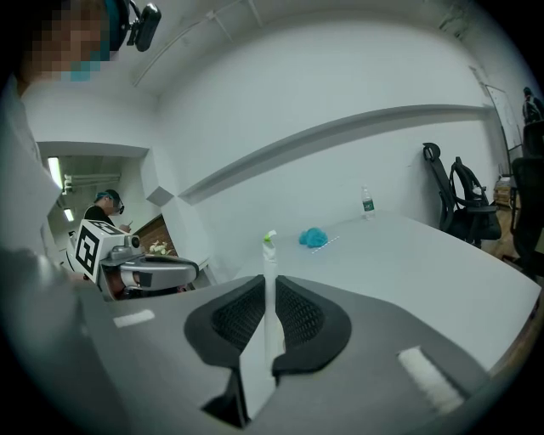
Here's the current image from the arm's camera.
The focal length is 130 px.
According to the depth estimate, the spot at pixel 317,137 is 92.9 centimeters from the camera.
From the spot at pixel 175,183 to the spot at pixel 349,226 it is 168.5 centimeters.
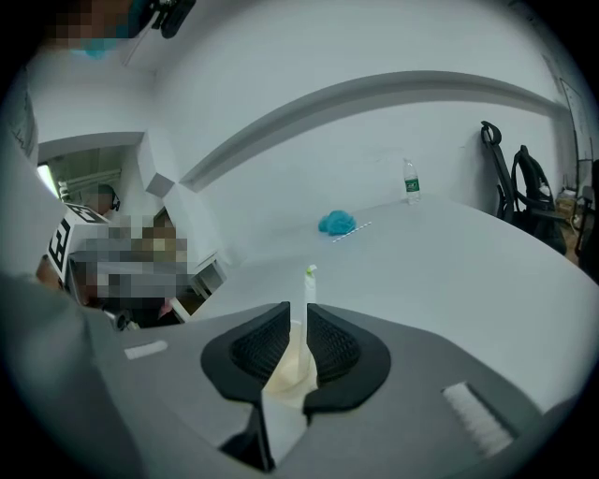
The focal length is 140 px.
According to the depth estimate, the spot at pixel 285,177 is 93.5 centimeters from the camera.
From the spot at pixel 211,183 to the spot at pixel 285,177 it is 70.8 centimeters.
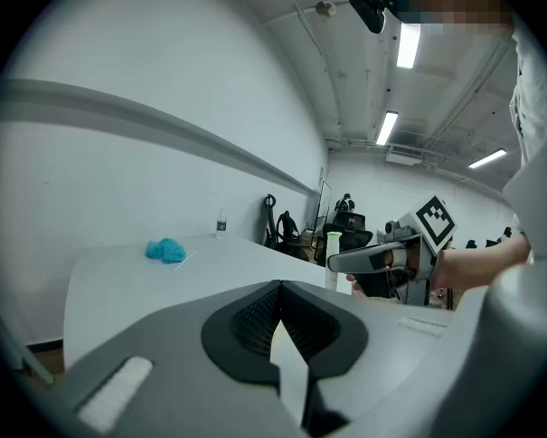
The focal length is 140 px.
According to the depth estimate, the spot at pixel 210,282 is 45.5 centimeters from the camera.
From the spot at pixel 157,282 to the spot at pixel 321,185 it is 403.1 centimeters.
